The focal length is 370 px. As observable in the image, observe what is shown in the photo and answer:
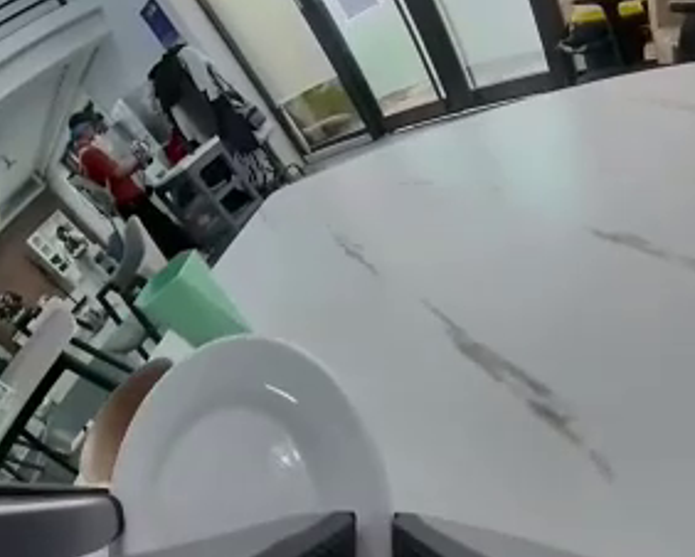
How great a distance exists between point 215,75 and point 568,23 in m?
2.625

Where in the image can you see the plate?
(235, 449)

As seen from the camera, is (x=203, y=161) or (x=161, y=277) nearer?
(x=161, y=277)

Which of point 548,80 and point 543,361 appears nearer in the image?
point 543,361

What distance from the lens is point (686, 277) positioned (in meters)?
0.158

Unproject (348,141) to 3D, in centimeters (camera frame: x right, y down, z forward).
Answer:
(0.2, -128.4, 345.0)

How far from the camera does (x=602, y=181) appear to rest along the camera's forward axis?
25.0 centimetres

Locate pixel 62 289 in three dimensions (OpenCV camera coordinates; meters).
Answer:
(-5.771, 0.068, 6.665)

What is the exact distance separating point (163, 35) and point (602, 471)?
412.7cm

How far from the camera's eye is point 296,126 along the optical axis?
364.7 centimetres

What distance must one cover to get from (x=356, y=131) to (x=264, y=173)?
3.026 feet

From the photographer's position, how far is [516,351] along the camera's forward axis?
7.33 inches

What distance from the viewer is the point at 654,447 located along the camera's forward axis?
0.371ft

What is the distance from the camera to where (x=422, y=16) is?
233.5 cm

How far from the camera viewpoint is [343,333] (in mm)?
277

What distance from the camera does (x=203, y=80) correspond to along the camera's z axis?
9.616 ft

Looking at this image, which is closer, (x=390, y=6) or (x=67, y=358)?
(x=67, y=358)

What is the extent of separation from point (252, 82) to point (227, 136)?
0.718m
